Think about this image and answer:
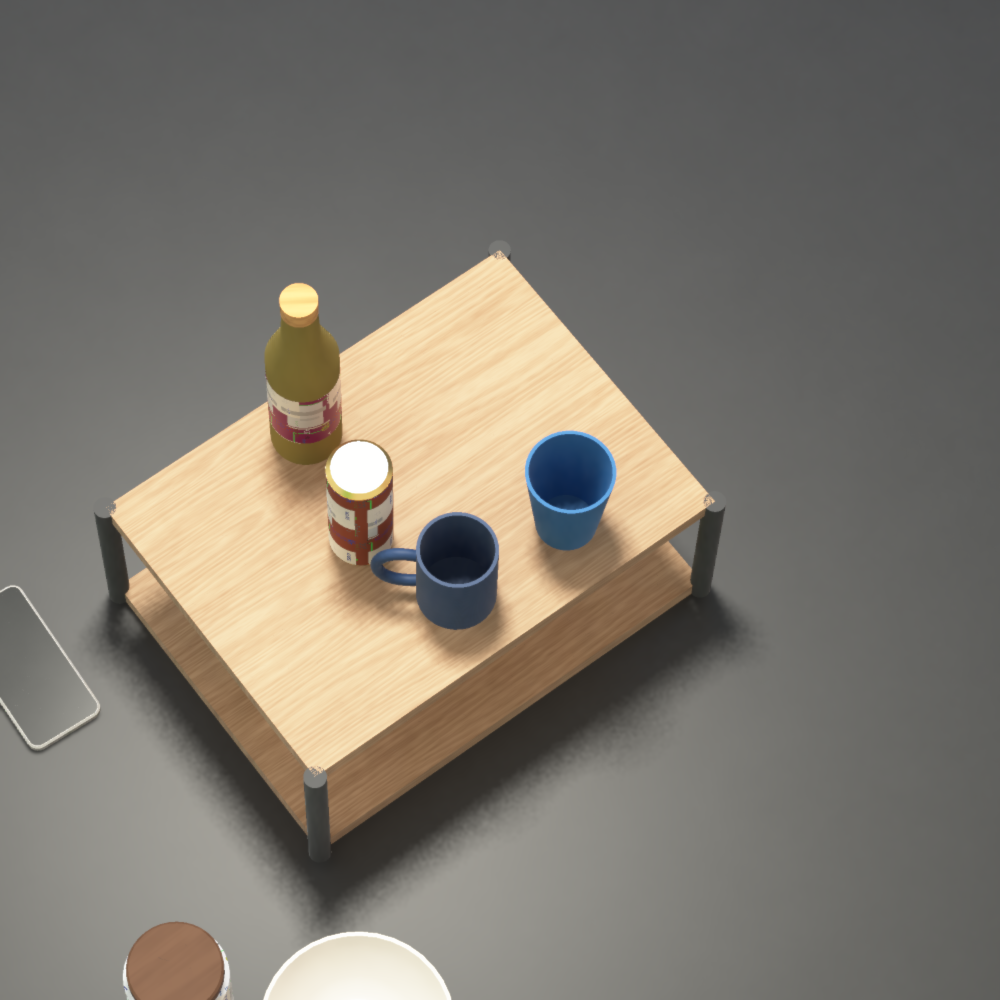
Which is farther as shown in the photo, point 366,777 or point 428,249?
point 428,249

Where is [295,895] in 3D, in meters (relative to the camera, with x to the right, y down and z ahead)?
(-0.170, 0.330, 3.076)

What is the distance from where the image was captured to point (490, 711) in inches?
123.33

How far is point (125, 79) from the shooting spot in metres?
3.410

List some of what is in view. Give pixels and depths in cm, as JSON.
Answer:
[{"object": "phone", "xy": [38, 676], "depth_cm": 314.6}, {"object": "cup", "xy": [569, 487], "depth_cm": 303.0}]

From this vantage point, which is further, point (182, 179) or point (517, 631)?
point (182, 179)

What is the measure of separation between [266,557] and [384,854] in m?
0.279

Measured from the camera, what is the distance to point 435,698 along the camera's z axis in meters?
2.975

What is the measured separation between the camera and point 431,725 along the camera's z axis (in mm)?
3126

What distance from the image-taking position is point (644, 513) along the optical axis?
3.039 m

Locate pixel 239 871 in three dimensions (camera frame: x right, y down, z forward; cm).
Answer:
(-21.8, 31.0, 308.4)

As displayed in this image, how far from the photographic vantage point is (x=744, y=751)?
3.140 metres

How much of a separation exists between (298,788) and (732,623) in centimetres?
40.5

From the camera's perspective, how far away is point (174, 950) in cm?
292.0

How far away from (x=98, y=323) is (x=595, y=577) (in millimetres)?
568

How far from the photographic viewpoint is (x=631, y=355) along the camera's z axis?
10.824 ft

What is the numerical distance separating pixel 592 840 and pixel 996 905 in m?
0.342
